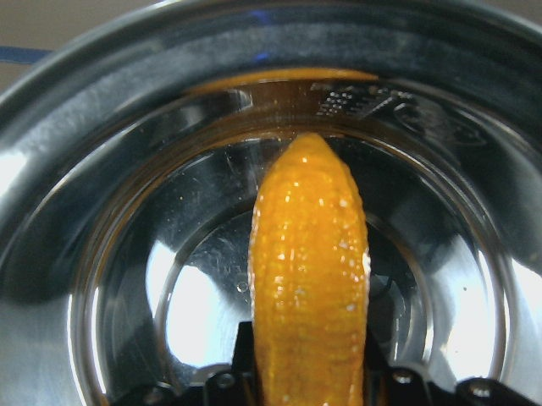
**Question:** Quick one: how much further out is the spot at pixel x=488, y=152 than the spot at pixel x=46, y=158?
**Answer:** The spot at pixel x=488, y=152 is farther by 2.3 cm.

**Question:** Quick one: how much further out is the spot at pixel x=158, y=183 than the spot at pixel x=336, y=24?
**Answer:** The spot at pixel x=158, y=183 is farther by 6.0 cm.

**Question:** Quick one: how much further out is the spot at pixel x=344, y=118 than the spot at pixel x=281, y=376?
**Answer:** The spot at pixel x=344, y=118 is farther by 3.7 cm.

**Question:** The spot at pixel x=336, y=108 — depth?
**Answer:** That's 14.9 cm.

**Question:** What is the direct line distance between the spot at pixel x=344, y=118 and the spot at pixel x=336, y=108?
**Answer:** Around 1.0 cm, point to point.

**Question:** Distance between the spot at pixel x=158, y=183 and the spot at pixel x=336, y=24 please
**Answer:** They're about 9.9 cm apart.

